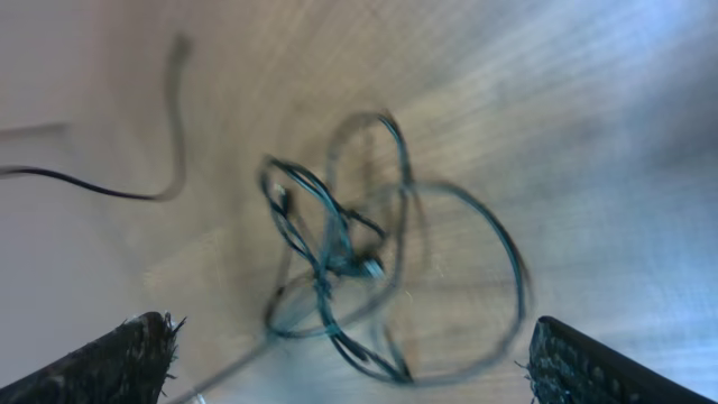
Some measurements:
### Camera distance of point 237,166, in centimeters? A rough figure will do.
40 cm

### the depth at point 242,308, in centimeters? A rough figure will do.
52 cm

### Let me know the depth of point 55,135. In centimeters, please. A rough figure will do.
83 cm

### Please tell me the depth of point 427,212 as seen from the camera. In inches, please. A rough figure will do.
10 in

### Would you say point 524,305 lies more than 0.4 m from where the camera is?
no

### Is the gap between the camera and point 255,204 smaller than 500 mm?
yes

